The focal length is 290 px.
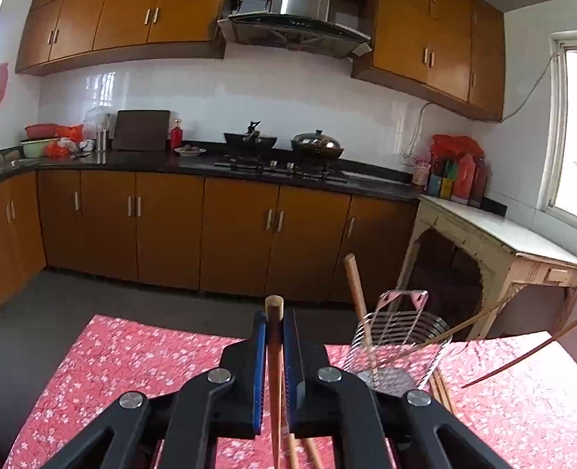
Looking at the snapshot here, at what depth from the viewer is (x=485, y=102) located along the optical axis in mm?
1506

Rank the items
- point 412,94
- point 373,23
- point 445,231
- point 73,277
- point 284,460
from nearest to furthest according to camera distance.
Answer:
point 284,460, point 445,231, point 373,23, point 73,277, point 412,94

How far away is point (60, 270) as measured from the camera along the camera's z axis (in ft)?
4.856

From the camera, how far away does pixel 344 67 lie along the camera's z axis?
173.0 cm

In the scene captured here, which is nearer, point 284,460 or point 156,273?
point 284,460

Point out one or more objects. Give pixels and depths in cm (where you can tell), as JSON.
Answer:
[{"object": "wooden chopstick", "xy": [275, 391]}, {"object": "wire utensil basket", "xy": [396, 344]}, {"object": "red floral table", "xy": [146, 363], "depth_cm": 36.6}]

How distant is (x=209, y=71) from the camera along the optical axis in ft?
5.465

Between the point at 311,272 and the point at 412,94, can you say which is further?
the point at 412,94

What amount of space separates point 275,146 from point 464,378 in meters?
1.727

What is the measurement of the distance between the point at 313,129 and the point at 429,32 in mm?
1086

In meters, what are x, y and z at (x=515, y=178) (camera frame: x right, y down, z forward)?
(1.550, -0.403, 1.472)

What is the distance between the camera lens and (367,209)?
1.499m

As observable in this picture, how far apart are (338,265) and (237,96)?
1269 millimetres

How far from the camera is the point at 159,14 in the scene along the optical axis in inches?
46.27

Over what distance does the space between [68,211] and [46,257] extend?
0.435m

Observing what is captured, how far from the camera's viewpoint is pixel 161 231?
143.4 centimetres

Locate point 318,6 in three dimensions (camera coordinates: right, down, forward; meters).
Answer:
(0.198, -1.370, 1.309)

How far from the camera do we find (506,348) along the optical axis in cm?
52.2
